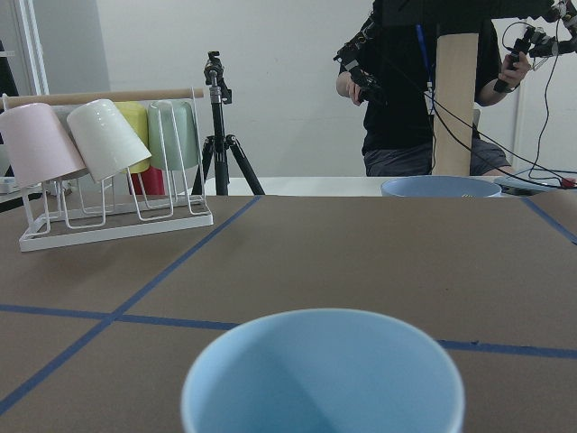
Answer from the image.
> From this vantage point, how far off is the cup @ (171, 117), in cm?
about 54.6 centimeters
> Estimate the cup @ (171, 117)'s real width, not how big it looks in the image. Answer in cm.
about 6.1 centimeters
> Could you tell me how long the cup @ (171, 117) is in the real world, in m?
about 0.092 meters
